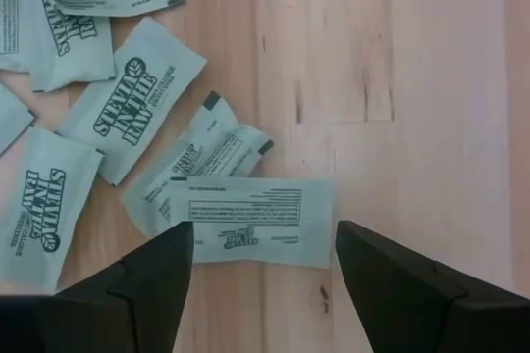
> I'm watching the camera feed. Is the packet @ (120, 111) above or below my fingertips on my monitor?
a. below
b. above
b. above
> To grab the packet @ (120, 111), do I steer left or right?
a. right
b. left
b. left
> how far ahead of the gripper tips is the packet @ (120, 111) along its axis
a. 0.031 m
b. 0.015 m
a. 0.031 m
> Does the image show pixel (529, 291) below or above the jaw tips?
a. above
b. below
b. below
